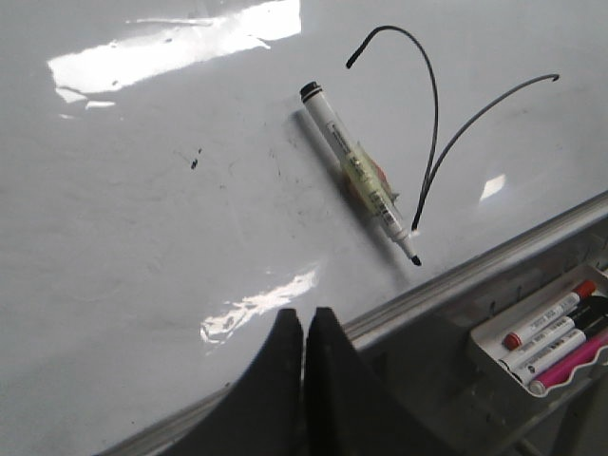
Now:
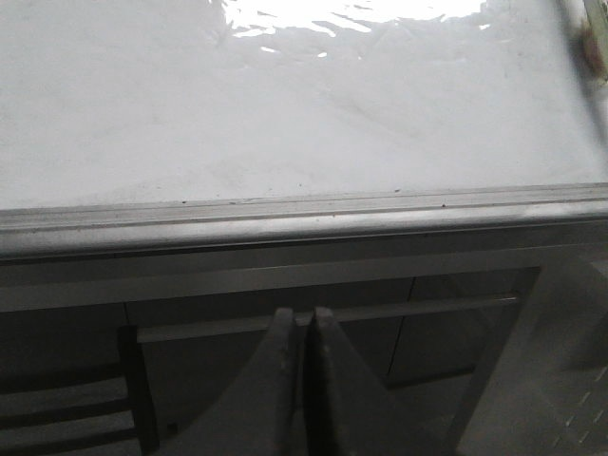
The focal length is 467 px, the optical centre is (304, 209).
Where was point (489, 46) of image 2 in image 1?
[272, 215]
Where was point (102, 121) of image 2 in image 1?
out of view
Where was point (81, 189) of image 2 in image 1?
out of view
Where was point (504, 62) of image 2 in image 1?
[289, 224]
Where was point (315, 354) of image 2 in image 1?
on the gripper
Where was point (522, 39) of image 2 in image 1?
[297, 199]
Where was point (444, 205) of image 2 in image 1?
hidden
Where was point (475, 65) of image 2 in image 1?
[264, 236]
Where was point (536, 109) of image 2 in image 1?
[326, 255]
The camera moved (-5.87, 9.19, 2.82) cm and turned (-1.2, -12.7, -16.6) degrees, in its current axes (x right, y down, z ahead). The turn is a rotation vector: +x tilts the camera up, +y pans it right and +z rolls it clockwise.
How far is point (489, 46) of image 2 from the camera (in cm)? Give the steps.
Same point in image 1: (272, 215)
Lens distortion: small
Corrected for the turn = (272, 215) rotated by (1.2, 12.7, 16.6) degrees = (376, 211)
Shift in y = 211 − 46 = 165 px
Pixels from centre = 211 − 209 = 2 px
Depth = (focal length × move down − pixels from centre × move ahead) ÷ shift = (467 × 9.19 − 2 × 2.82) ÷ 165 = (4291.73 − 5.64) ÷ 165 = 4286.09 ÷ 165 = 26.0 cm
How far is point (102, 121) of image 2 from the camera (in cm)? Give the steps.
Same point in image 1: out of view, so can't triangulate
Depth by eye ≈ 21.9 cm
